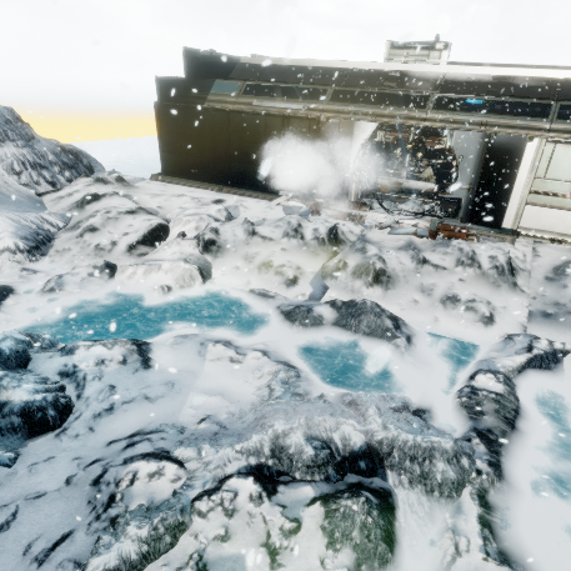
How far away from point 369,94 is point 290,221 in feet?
36.3

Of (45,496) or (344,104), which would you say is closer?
(45,496)

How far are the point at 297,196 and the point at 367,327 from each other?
8.00m

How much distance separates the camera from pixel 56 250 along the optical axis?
40.3 feet

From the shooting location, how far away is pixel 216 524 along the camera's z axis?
4348 mm

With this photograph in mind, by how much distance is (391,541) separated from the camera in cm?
434

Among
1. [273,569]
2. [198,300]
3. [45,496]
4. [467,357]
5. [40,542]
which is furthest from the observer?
[198,300]

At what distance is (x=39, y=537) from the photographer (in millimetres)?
4379

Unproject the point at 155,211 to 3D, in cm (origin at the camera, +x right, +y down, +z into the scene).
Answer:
(-433, -240, 1410)

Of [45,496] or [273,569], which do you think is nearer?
[273,569]

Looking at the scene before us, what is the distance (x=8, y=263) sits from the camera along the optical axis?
37.3 feet

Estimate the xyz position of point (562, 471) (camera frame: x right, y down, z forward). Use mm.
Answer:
(4337, 2907, 5723)

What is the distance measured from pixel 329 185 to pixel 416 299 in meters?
6.97

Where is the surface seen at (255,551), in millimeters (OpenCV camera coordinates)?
(-331, 2934, 4133)

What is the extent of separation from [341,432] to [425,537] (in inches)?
66.4

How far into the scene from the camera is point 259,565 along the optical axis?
4.03m

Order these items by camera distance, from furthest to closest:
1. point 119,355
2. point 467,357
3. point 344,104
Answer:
point 344,104 > point 467,357 > point 119,355

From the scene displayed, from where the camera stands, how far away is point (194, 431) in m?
5.87

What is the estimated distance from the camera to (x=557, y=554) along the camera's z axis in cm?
449

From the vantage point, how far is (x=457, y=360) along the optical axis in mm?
8372

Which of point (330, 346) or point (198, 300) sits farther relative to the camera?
point (198, 300)

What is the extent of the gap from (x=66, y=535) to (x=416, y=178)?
65.9 feet

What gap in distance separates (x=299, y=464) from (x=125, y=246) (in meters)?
8.97
